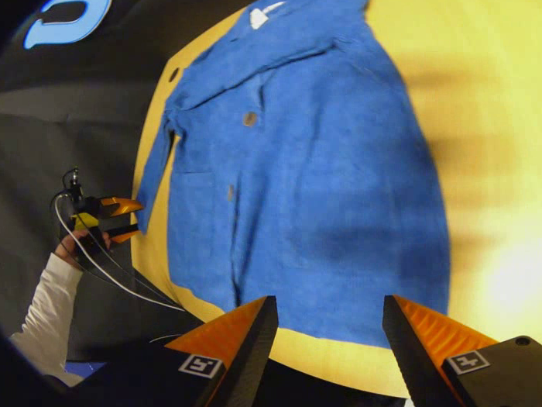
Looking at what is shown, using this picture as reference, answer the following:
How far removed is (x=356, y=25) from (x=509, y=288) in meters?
0.35

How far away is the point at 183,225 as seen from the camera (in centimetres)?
42.6

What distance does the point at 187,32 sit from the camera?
52.8cm

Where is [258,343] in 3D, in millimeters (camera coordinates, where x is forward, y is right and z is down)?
(98, -9, 73)

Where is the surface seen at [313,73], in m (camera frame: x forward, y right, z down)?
(0.258, 0.045, -0.178)

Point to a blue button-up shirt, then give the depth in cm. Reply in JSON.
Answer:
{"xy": [307, 171], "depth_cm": 25.0}

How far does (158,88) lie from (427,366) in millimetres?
958

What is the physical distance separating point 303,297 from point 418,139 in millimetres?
207

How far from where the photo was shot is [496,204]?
0.431ft

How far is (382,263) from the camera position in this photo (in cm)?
18.9

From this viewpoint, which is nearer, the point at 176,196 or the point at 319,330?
the point at 319,330

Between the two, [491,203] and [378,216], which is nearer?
[491,203]

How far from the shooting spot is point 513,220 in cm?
12.0

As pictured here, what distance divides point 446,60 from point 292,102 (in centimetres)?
18.2

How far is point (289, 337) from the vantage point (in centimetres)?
25.8

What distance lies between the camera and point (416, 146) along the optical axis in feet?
0.58

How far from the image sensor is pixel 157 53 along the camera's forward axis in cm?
61.9
